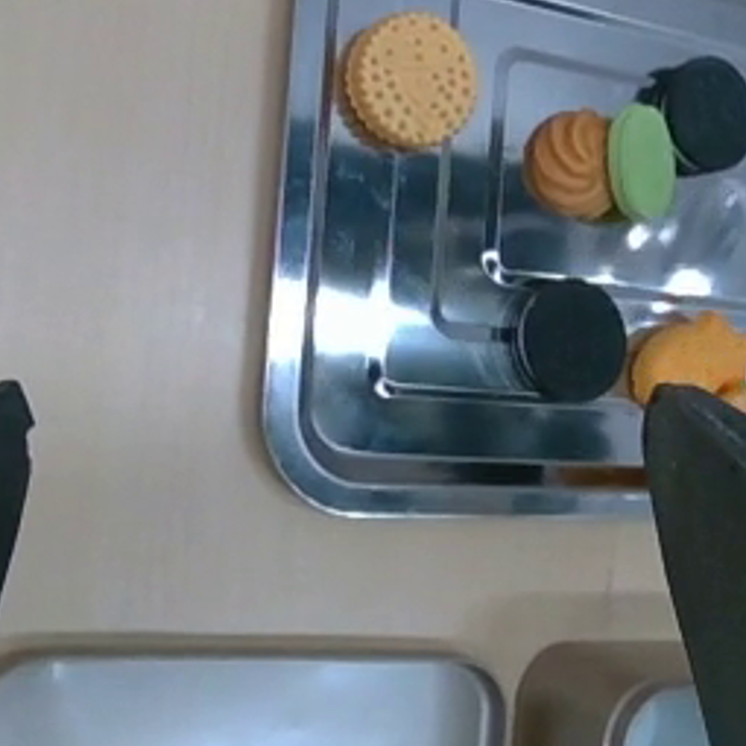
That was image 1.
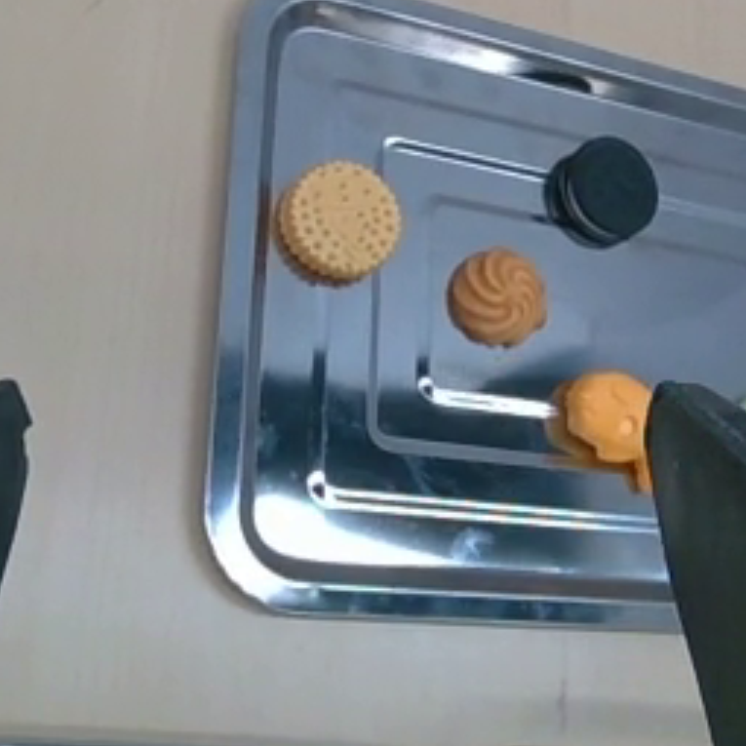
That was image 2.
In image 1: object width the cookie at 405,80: 5.1 cm.
